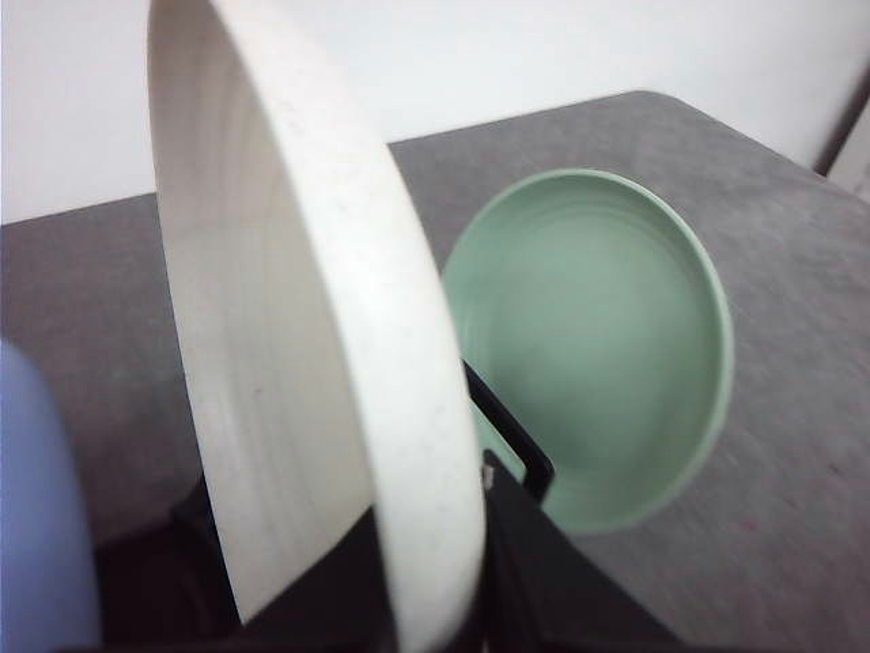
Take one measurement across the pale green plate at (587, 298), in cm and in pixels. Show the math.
Real size ≈ 19.5 cm
Opposite edges: (520, 181), (681, 487)
Apparent size = √((681 − 520)² + (487 − 181)²) = 346 px
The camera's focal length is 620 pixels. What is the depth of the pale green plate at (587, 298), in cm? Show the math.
Distance from the camera = focal length × real size ÷ apparent size = 620 × 19.5 ÷ 346 = 34.9 cm
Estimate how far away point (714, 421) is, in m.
0.29
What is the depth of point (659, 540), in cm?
38.5
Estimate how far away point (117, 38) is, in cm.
49.4
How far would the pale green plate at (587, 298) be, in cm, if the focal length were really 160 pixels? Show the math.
Distance from the camera = focal length × real size ÷ apparent size = 160 × 19.5 ÷ 346 = 9.0 cm
